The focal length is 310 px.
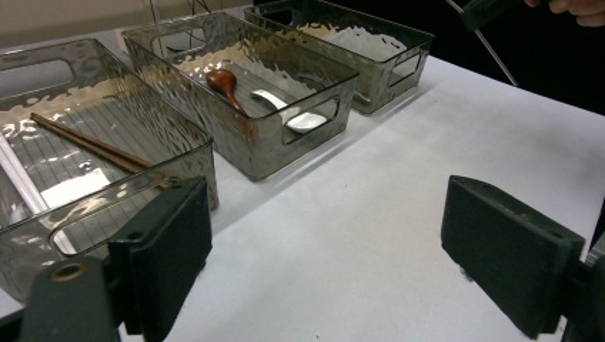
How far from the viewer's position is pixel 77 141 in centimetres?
32.7

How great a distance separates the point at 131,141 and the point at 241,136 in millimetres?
144

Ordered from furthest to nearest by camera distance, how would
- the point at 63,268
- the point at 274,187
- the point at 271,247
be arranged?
1. the point at 274,187
2. the point at 271,247
3. the point at 63,268

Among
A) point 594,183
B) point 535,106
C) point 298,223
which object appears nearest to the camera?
point 298,223

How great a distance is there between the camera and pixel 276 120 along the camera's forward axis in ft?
0.898

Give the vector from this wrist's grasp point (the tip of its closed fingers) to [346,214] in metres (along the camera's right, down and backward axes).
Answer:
(0.032, 0.034, -0.177)

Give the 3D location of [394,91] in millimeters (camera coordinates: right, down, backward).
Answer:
(133, -112, -437)

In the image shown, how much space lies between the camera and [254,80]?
467 millimetres

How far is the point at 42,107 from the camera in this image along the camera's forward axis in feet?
1.189

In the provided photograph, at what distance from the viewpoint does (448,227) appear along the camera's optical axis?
0.291 ft

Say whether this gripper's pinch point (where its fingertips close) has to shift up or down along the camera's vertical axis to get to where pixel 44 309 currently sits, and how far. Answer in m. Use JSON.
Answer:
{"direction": "down", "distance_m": 0.016}

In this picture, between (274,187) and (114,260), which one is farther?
(274,187)

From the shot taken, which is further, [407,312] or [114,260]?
[407,312]

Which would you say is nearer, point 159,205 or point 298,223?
point 159,205

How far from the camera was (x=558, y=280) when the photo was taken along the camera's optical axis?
60 millimetres

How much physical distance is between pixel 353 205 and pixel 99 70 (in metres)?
0.345

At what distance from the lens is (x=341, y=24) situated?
547 millimetres

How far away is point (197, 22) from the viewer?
0.439 metres

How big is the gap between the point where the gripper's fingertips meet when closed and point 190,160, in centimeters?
14.7

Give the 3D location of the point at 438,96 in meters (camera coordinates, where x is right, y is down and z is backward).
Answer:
(0.214, -0.116, -0.477)

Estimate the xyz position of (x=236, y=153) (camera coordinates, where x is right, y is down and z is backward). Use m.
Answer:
(-0.064, -0.017, -0.307)

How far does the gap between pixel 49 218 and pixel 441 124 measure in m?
0.424

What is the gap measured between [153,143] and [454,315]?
1.073 ft

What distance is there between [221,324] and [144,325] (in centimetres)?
16.2

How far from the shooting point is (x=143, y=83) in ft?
0.985

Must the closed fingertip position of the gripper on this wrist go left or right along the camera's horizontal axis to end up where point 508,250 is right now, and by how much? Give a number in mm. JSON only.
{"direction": "right", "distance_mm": 36}

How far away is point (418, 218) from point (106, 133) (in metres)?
0.348
